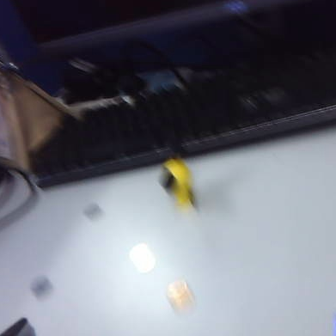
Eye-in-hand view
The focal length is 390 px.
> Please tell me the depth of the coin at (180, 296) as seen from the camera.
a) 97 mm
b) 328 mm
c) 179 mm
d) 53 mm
b
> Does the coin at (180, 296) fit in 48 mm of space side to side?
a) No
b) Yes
b
